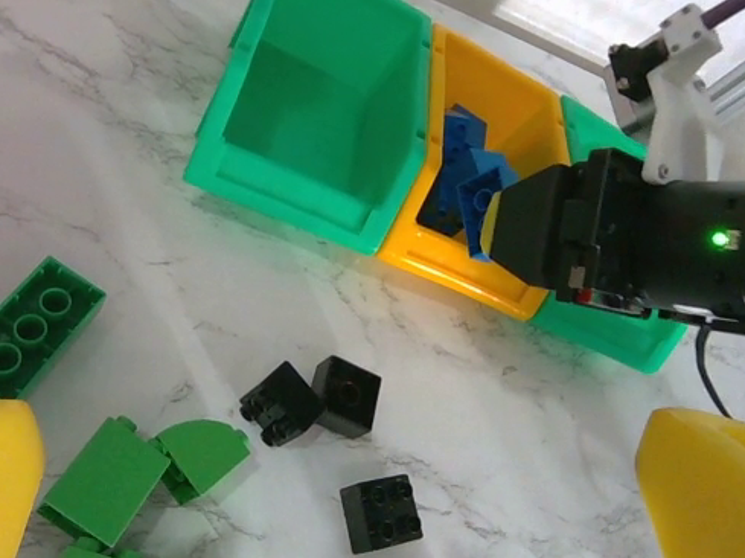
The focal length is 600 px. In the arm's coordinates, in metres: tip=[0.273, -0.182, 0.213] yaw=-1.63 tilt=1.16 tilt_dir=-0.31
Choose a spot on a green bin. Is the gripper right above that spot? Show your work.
Green bin: at (320, 101)
Going straight down, the gripper lands at: (113, 548)
Offset right in the image ≈ 0.090 m
Offset up in the image ≈ 0.307 m
Image right, in the arm's axes = (cos(yaw), sin(yaw)) = (cos(-1.63), sin(-1.63)) = (-0.059, -0.998)
Image up, in the arm's axes = (-sin(yaw), cos(yaw)) = (0.998, -0.059)
Move = offset right × image right + offset up × image up = 0.090 × (-0.059, -0.998) + 0.307 × (0.998, -0.059) = (0.301, -0.108) m
New position = tip + move = (0.273, -0.182) + (0.301, -0.108) = (0.574, -0.290) m
Length of the move = √(0.301² + (-0.108)²) = 0.320 m
Lined up (within 0.02 m)? 0.320 ≥ 0.02, so no
